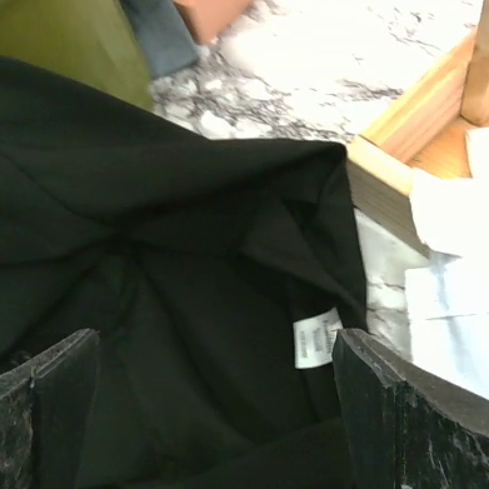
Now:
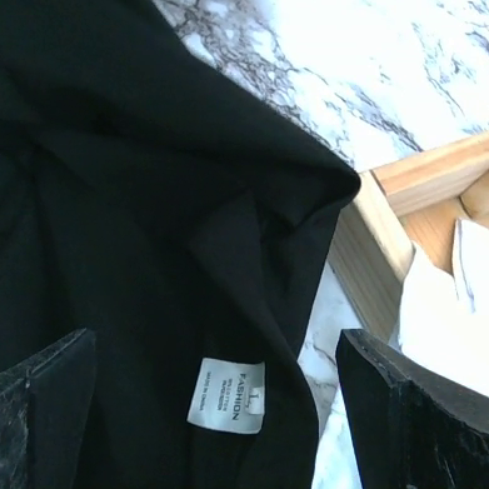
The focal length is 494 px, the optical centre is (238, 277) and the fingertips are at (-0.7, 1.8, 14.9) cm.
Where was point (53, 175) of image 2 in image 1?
[148, 252]
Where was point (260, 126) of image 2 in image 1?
[252, 156]
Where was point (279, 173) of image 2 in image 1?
[288, 172]
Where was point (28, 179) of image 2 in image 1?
[134, 261]
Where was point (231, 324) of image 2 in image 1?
[300, 289]
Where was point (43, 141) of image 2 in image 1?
[133, 236]
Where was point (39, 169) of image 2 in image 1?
[138, 252]
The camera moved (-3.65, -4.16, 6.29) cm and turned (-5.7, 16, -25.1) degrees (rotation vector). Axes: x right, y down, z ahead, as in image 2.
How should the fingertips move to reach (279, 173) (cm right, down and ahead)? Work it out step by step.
In image 1: (288, 172)
Lens distortion: small
Corrected for the turn = (288, 172) rotated by (5.7, -16, 25.1) degrees = (205, 123)
Parallax in x = 205 − 279 = -74 px
Pixels from centre = 205 − 238 = -33 px
Depth = (focal length × move right − pixels from centre × move ahead) / parallax = (494 × (-3.65) − (-33) × 6.29) / (-74) = (-1803.1 − (-207.57)) / (-74) = -1595.53 / (-74) = 21.6 cm
Right of the camera = (x − centre x) × depth / focal length = (279 − 238) × 21.6 / 494 = 1.8 cm
Down from the camera = (y − centre y) × depth / focal length = (173 − 277) × 21.6 / 494 = -4.5 cm
Offset = (right, down, depth) − fingertips = (1.8, -4.5, 21.6) − (-0.7, 1.8, 14.9) = (2.5, -6.3, 6.7) cm
Is that point where the fingertips would close? no
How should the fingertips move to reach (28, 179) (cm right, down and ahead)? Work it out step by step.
In image 1: (134, 261)
Lens distortion: small
Corrected for the turn = (134, 261) rotated by (5.7, -16, 25.1) degrees = (10, 129)
Parallax in y = 129 − 179 = -50 px
Pixels from centre = 129 − 277 = -148 px
Depth = (focal length × move down − pixels from centre × move ahead) / parallax = (494 × (-4.16) − (-148) × 6.29) / (-50) = (-2055.04 − (-930.92)) / (-50) = -1124.12 / (-50) = 22.5 cm
Right of the camera = (x − centre x) × depth / focal length = (28 − 238) × 22.5 / 494 = -9.6 cm
Down from the camera = (y − centre y) × depth / focal length = (179 − 277) × 22.5 / 494 = -4.5 cm
Offset = (right, down, depth) − fingertips = (-9.6, -4.5, 22.5) − (-0.7, 1.8, 14.9) = (-8.9, -6.3, 7.6) cm
Is that point where the fingertips would close? no
